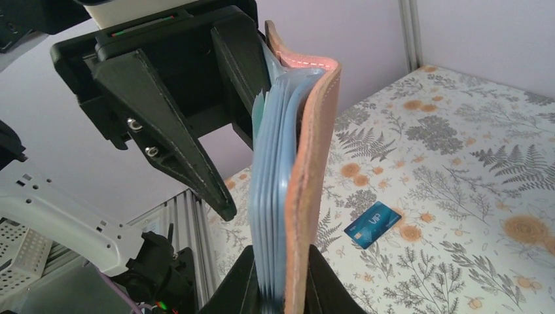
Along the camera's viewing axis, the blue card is 47.6 centimetres out.
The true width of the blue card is 4.9 centimetres.
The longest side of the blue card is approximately 8.4 centimetres.
